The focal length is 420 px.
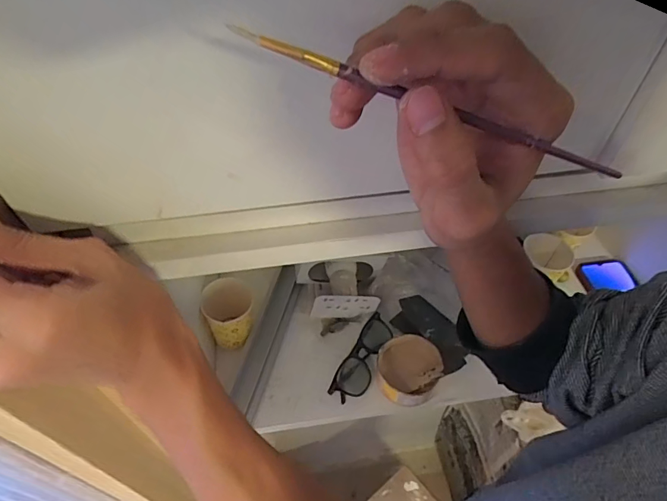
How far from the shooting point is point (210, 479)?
0.23 metres

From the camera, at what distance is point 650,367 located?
0.28 m

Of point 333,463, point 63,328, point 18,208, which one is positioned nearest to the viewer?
point 63,328

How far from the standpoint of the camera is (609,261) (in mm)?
704

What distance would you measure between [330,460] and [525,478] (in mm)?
1649

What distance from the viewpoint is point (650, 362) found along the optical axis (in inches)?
11.07

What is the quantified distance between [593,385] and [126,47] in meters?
0.37

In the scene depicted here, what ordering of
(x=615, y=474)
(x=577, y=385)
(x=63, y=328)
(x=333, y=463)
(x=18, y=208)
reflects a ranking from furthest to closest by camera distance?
(x=333, y=463), (x=577, y=385), (x=615, y=474), (x=18, y=208), (x=63, y=328)

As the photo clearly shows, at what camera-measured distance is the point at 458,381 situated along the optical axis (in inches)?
21.39

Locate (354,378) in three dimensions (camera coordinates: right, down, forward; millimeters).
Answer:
(28, 173, 571)

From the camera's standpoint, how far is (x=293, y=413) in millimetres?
550

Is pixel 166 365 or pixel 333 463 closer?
pixel 166 365

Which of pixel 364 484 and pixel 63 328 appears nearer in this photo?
pixel 63 328

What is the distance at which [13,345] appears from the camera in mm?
176

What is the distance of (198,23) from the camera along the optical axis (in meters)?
0.17

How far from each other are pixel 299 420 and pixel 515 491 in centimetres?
27.0

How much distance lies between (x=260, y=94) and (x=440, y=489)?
2.01m

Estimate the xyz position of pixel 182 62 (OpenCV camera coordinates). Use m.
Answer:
(-0.066, -0.082, 0.184)

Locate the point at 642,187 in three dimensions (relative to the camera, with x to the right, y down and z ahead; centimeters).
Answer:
(24.0, -4.9, 32.8)

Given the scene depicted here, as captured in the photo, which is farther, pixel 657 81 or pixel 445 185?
pixel 657 81

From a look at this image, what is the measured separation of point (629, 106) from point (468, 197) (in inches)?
6.77

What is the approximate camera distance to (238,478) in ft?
0.77

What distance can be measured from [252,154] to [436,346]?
418mm
